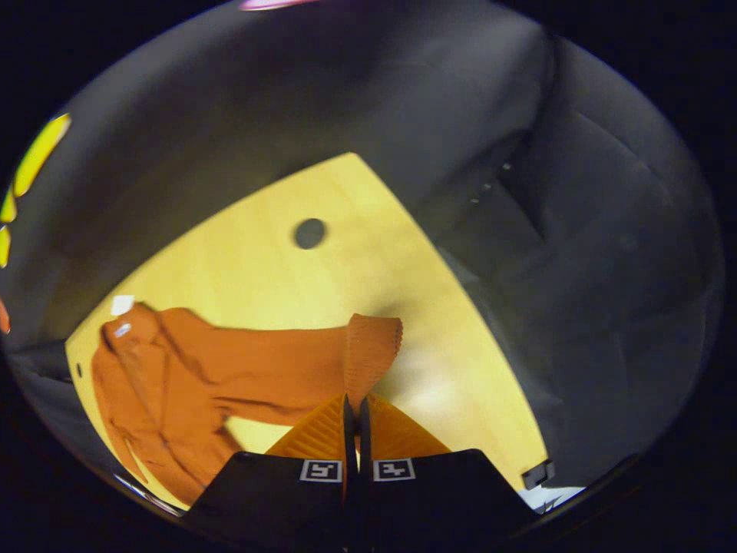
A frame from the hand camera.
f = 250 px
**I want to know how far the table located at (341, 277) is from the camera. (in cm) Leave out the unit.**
31.5

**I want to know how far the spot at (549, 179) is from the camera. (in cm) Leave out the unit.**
37.7

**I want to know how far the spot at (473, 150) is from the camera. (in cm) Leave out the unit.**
40.0

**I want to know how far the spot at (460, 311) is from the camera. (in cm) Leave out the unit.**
28.7

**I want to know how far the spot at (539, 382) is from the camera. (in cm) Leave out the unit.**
69.2

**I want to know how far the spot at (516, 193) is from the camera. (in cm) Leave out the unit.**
49.2

